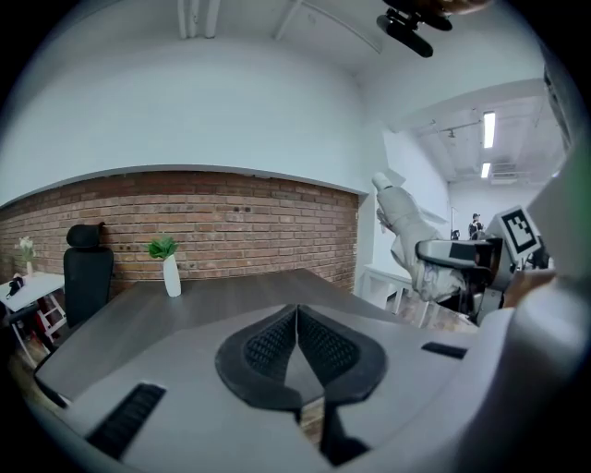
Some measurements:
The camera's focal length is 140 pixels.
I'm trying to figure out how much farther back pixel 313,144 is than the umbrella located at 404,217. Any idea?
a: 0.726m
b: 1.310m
a
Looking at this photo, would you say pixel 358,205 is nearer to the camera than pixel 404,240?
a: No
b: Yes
a
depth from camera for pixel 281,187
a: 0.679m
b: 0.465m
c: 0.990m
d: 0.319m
c
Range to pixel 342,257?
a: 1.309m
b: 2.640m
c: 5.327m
a
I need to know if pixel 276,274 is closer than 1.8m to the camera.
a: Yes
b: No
a
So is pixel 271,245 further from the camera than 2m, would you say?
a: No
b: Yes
a
